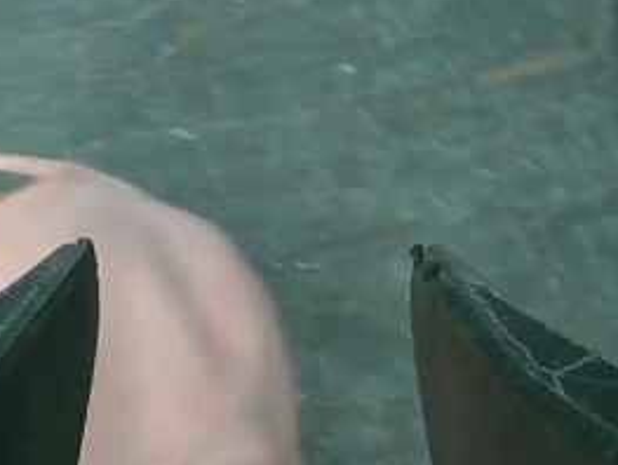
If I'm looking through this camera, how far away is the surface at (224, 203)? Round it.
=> Close to 52 centimeters.
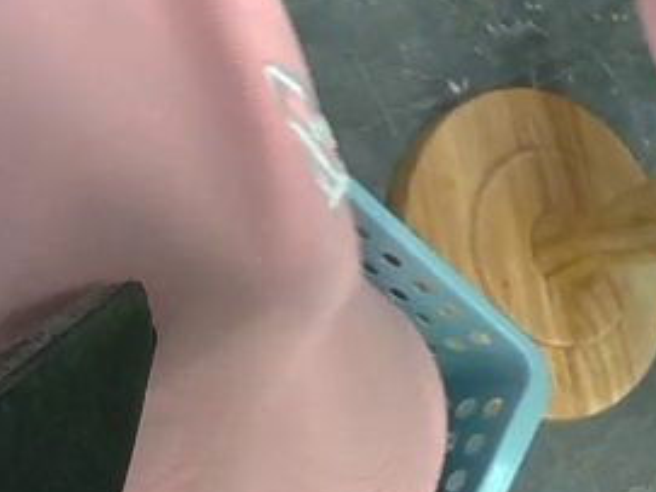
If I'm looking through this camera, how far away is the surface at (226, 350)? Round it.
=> Close to 17 centimeters.
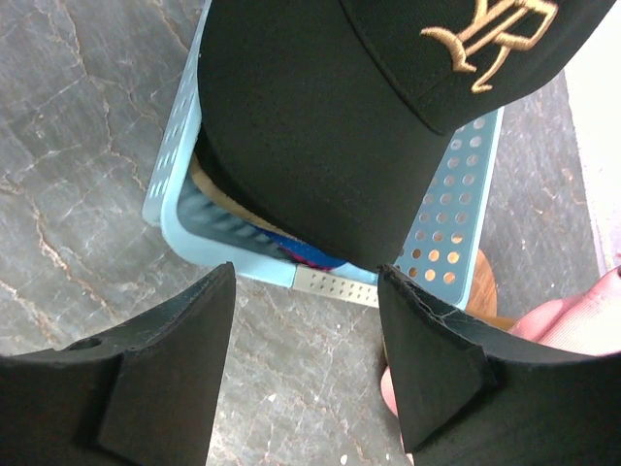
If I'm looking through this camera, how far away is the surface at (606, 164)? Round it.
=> Close to 56 centimeters.
